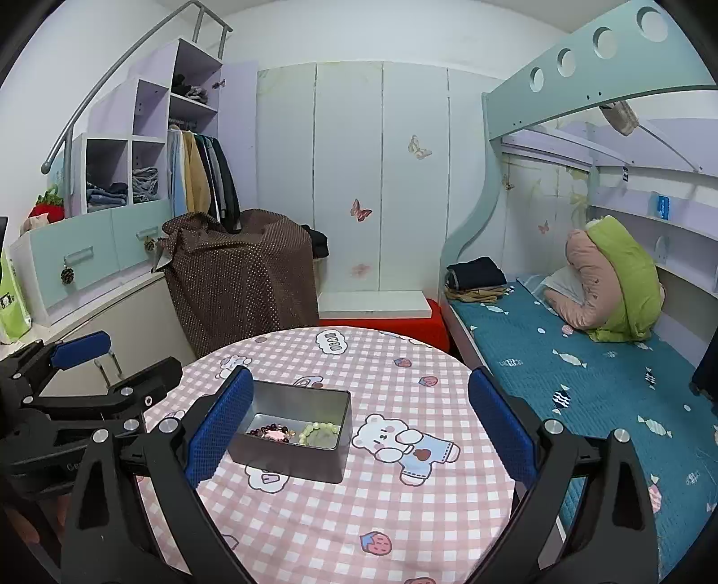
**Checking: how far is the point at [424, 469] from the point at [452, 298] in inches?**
approx. 50.6 inches

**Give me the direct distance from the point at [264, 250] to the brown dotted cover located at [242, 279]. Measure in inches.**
approx. 5.0 inches

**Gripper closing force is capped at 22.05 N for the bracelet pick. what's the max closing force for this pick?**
22.05 N

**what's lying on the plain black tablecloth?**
the tablecloth is pink and white checked, not black

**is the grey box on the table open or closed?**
open, no lid on

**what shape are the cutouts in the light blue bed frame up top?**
round

